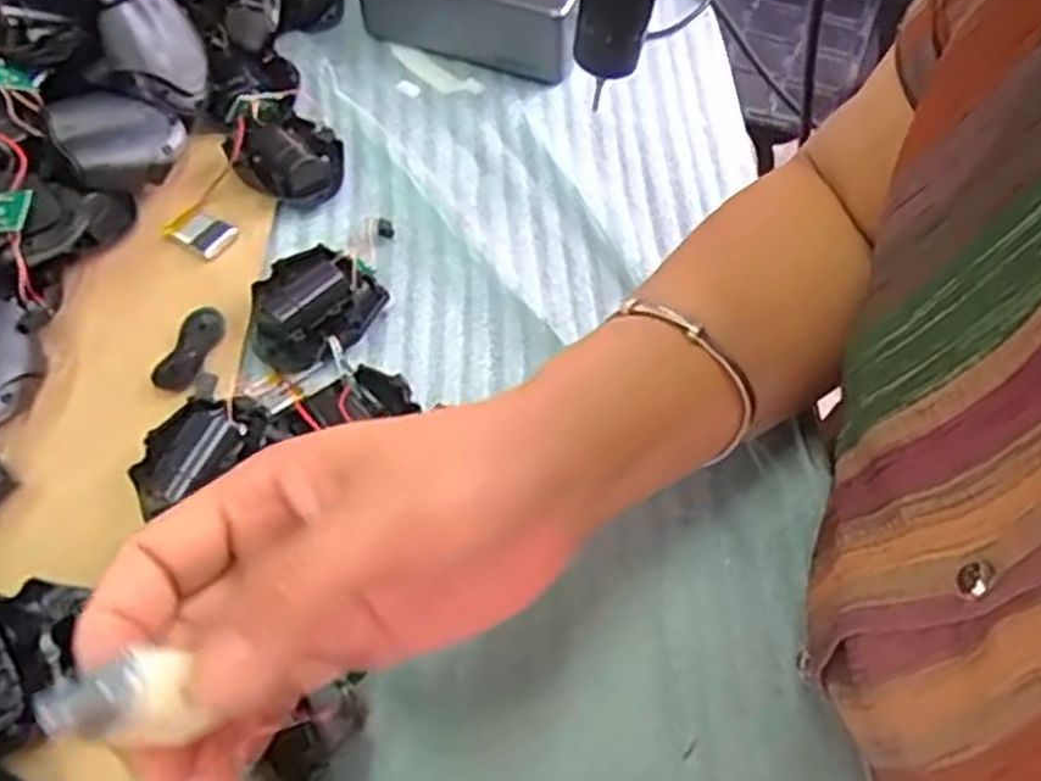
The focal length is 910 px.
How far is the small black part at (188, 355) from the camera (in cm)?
40.1
